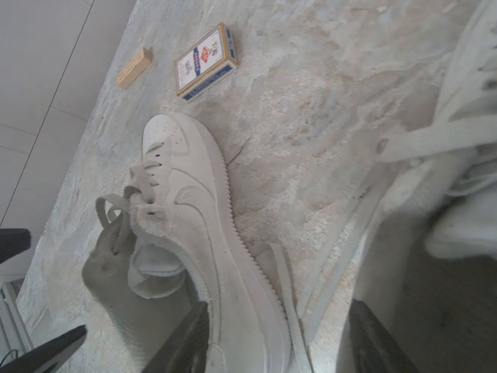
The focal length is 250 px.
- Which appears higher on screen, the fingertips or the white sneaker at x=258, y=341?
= the fingertips
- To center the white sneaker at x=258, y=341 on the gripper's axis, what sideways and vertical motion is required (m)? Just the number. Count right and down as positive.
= (-0.01, 0.09)
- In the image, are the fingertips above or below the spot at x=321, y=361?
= above
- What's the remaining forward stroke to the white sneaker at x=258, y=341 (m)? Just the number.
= 0.04
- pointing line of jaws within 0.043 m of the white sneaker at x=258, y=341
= no
